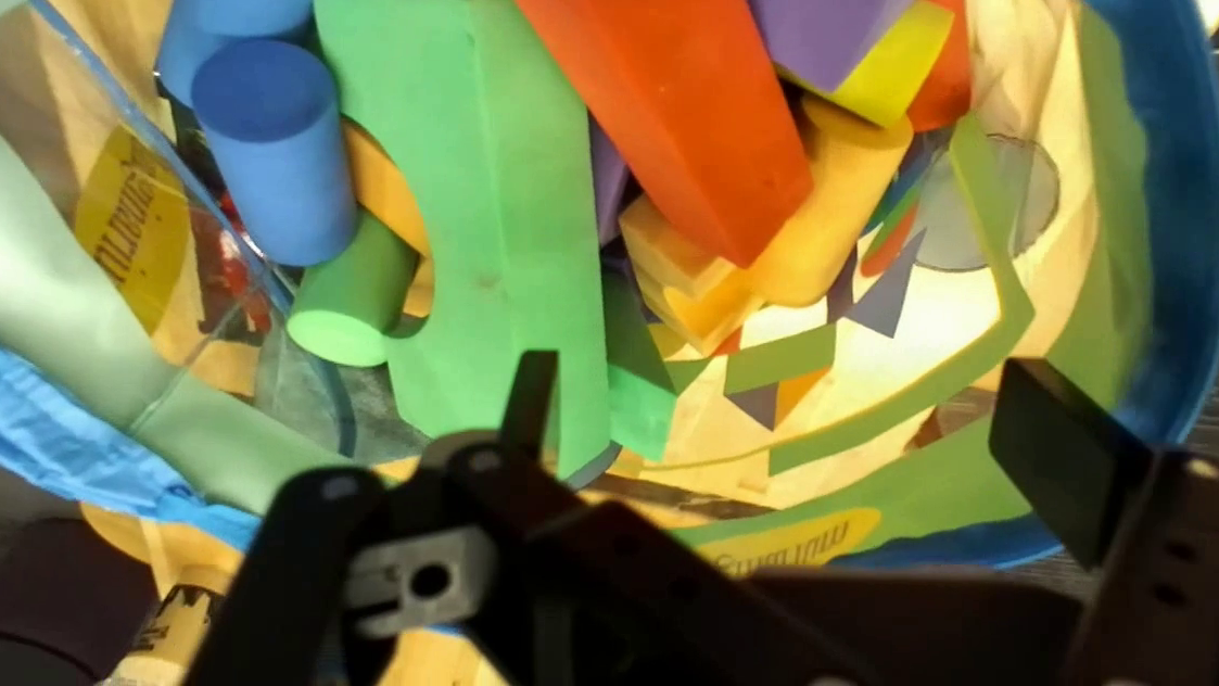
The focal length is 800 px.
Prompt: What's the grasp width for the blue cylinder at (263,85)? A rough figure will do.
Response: Edge to edge, the blue cylinder at (263,85) spans 0.04m.

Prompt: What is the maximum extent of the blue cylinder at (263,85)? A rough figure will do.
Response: The estimate for the length of the blue cylinder at (263,85) is 0.08m.

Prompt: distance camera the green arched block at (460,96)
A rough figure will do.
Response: The green arched block at (460,96) appears at a camera distance of 0.22m.

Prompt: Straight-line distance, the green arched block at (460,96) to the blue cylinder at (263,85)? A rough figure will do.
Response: Straight-line distance, the green arched block at (460,96) to the blue cylinder at (263,85): 0.07m.

